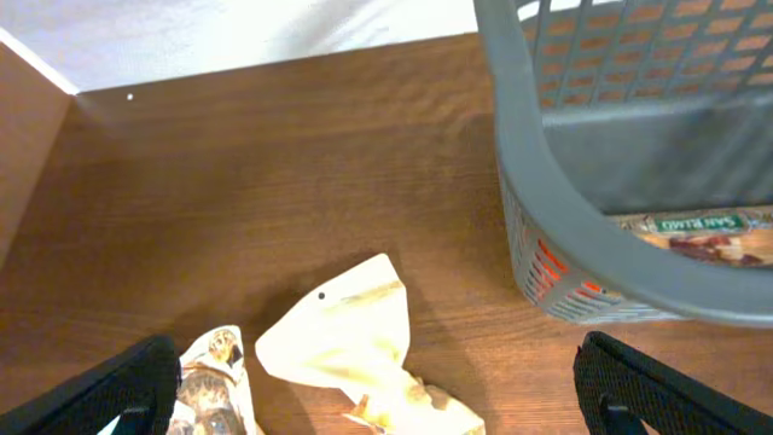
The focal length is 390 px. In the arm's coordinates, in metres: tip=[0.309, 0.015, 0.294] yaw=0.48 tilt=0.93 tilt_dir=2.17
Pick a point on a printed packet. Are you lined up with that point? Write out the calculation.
Printed packet: pixel (213, 375)
Going straight down, the gripper lands at: (437, 396)
Gap right in the picture ≈ -0.203 m
Gap up in the picture ≈ 0.018 m
Picture right, in the arm's axes = (cos(yaw), sin(yaw)) = (cos(0.48), sin(0.48)) = (0.887, 0.462)
Picture up, in the arm's axes = (-sin(yaw), cos(yaw)) = (-0.462, 0.887)
Move = gap right × picture right + gap up × picture up = -0.203 × (0.887, 0.462) + 0.018 × (-0.462, 0.887) = (-0.188, -0.078) m
Target = tip + move = (0.309, 0.015) + (-0.188, -0.078) = (0.121, -0.063) m
Distance to move = √((-0.188)² + (-0.078)²) = 0.204 m
Lined up (within 0.02 m)? 0.204 ≥ 0.02, so no
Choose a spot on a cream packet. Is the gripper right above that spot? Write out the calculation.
Cream packet: pixel (350, 338)
Going straight down, the gripper lands at: (437, 396)
Gap right in the picture ≈ -0.077 m
Gap up in the picture ≈ 0.049 m
Picture right, in the arm's axes = (cos(yaw), sin(yaw)) = (cos(0.48), sin(0.48)) = (0.887, 0.462)
Picture up, in the arm's axes = (-sin(yaw), cos(yaw)) = (-0.462, 0.887)
Move = gap right × picture right + gap up × picture up = -0.077 × (0.887, 0.462) + 0.049 × (-0.462, 0.887) = (-0.091, 0.008) m
Target = tip + move = (0.309, 0.015) + (-0.091, 0.008) = (0.218, 0.023) m
Distance to move = √((-0.091)² + 0.008²) = 0.091 m
Lined up (within 0.02 m)? 0.091 ≥ 0.02, so no
